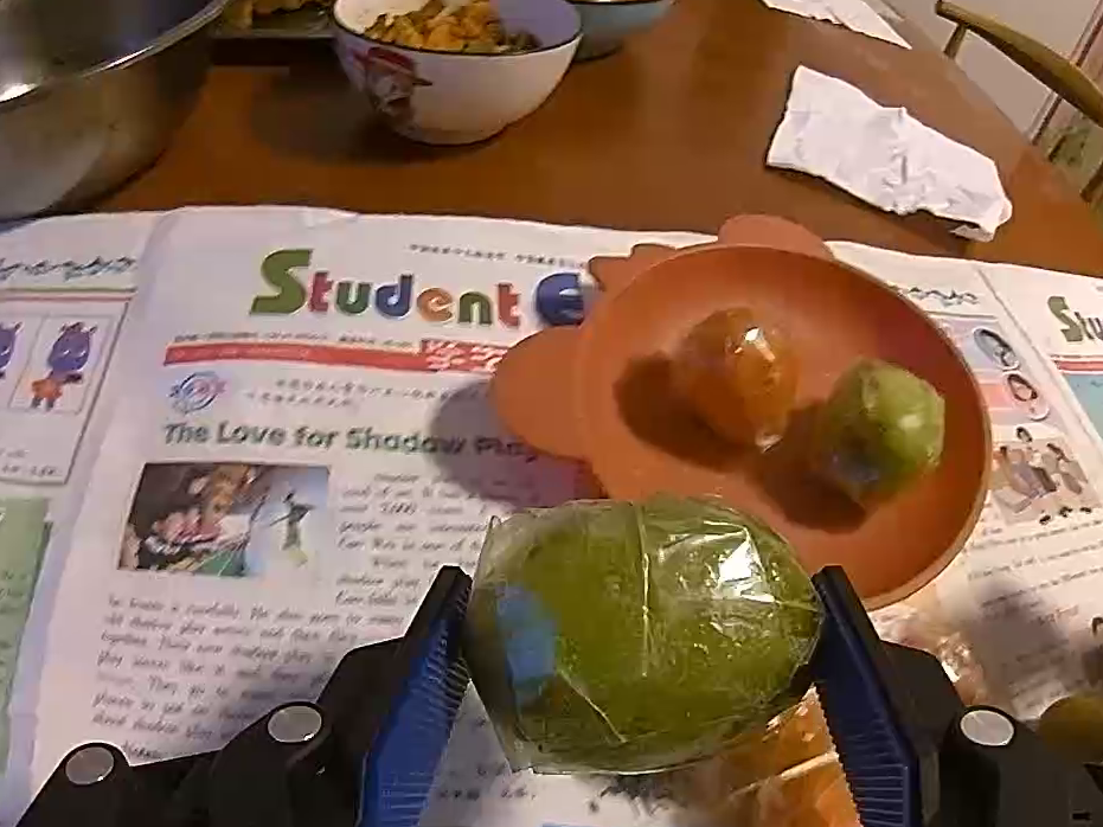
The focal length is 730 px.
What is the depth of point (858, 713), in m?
0.090
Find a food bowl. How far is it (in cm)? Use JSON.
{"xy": [588, 393], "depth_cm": 20.5}
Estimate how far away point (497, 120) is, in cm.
30.0
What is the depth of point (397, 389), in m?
0.215
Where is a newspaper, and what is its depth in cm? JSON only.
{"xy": [29, 489], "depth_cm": 15.8}
